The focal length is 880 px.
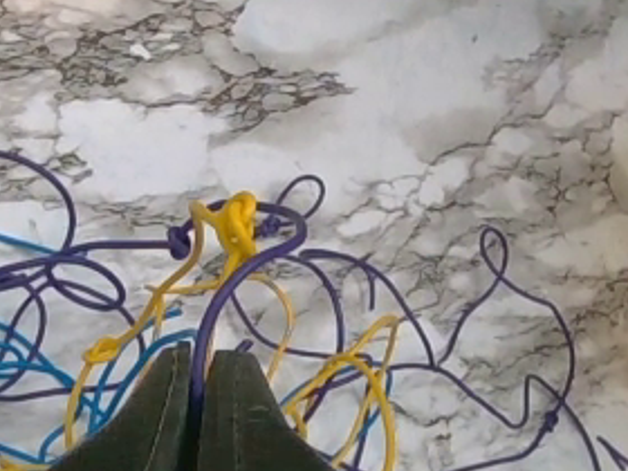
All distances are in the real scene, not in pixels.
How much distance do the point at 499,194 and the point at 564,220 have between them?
0.04 m

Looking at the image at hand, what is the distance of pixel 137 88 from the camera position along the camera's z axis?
33.1 centimetres

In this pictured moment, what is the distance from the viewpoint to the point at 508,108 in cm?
41.4

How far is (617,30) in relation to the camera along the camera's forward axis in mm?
472

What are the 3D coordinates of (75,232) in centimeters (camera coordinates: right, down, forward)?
(-8.3, -0.1, 29.9)

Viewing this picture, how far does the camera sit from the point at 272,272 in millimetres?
328

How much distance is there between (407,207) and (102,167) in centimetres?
12.7

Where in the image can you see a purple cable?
(245, 265)

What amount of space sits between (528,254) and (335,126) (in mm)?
101

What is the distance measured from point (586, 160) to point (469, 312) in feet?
0.37

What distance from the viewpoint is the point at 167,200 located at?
31.9 cm

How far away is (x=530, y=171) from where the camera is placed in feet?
1.33

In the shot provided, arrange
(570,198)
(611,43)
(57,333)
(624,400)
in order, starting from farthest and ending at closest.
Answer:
(611,43)
(570,198)
(624,400)
(57,333)

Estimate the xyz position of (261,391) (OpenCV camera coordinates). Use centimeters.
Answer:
(-0.7, 2.2, 12.0)

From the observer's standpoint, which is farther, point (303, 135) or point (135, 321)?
point (303, 135)

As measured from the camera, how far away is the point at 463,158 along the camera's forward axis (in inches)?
15.38

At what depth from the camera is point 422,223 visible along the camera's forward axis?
0.37m

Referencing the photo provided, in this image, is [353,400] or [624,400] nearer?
[353,400]
